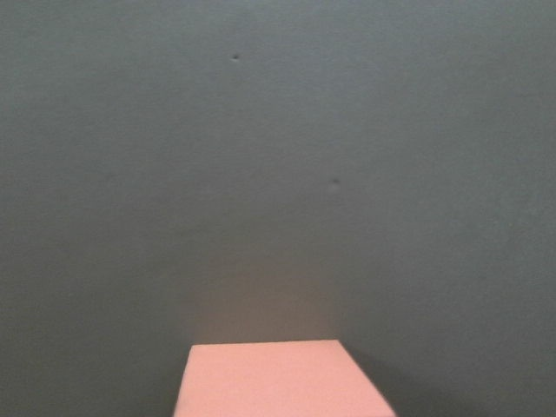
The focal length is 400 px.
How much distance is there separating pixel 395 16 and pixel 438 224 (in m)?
0.089

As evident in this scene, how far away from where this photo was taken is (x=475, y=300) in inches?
6.86

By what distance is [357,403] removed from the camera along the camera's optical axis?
115 mm

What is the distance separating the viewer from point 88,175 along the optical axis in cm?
15.6

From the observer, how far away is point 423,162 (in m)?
0.171

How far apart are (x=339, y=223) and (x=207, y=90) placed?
0.248ft

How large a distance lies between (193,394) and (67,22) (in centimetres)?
14.3

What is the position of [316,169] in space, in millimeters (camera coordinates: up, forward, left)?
(17, 166, -16)

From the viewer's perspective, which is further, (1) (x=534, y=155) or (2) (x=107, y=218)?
(1) (x=534, y=155)

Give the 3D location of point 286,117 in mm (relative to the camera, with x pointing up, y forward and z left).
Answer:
(38, 165, -3)

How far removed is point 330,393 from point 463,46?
150mm

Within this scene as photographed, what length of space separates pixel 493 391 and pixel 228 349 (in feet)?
0.385

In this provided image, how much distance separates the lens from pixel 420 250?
171 mm

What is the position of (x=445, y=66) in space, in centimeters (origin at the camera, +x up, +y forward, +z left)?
(6.2, 17.2, -7.1)

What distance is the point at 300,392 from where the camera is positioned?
0.121m

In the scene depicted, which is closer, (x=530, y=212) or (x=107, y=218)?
(x=107, y=218)

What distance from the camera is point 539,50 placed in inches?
6.98

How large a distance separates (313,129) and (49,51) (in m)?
0.106

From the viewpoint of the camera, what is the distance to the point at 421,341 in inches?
6.76

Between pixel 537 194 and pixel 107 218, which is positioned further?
pixel 537 194

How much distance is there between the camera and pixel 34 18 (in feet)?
0.502
